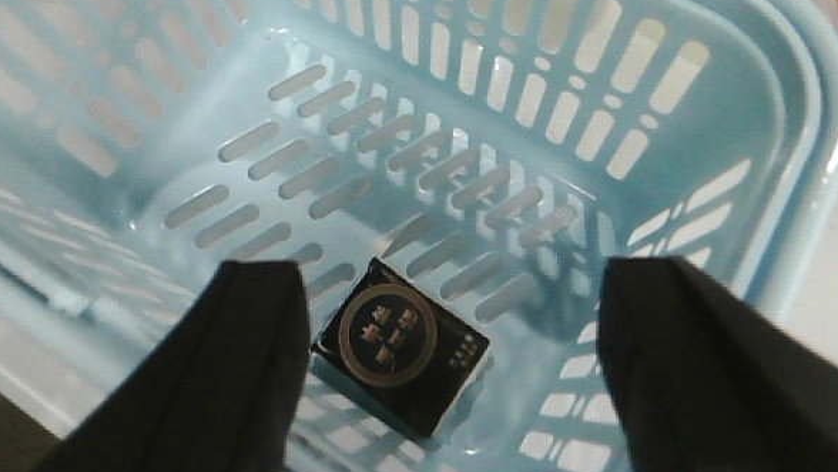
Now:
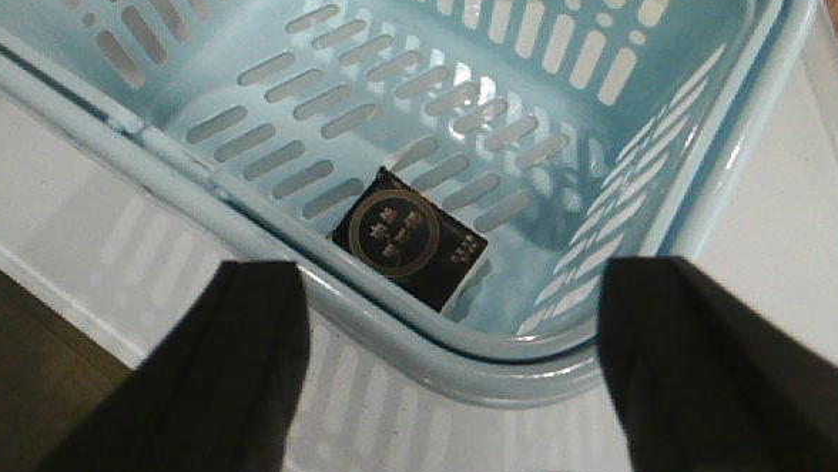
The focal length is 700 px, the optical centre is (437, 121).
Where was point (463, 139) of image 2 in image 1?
[462, 215]
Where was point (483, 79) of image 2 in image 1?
[482, 146]
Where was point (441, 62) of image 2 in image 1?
[436, 127]
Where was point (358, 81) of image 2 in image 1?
[348, 153]
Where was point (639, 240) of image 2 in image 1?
hidden
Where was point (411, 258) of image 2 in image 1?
[406, 364]
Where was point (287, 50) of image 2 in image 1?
[270, 120]
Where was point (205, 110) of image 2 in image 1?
[184, 191]
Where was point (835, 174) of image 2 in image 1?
out of view
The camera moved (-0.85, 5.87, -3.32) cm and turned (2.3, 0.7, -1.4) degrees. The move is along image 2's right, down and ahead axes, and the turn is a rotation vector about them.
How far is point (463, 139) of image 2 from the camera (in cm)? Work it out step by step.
Same point in image 1: (462, 215)
Lens distortion: small
Without the rotation = (462, 215) rotated by (-2.3, -0.7, 1.4) degrees = (451, 244)
Shift in y = 244 - 139 = 105 px
Pixels from centre = 244 - 121 = 123 px
Depth = (focal length * move down - pixels from centre * move ahead) / shift = (700 * 5.87 - 123 * (-3.32)) / 105 = (4109 - (-408.36)) / 105 = 4517.36 / 105 = 43.0 cm
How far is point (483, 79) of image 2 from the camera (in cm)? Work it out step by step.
Same point in image 1: (482, 146)
Lens distortion: small
Without the rotation = (482, 146) rotated by (-2.3, -0.7, 1.4) degrees = (473, 175)
Shift in y = 175 - 79 = 96 px
Pixels from centre = 175 - 121 = 54 px
Depth = (focal length * move down - pixels from centre * move ahead) / shift = (700 * 5.87 - 54 * (-3.32)) / 96 = (4109 - (-179.28)) / 96 = 4288.28 / 96 = 44.7 cm
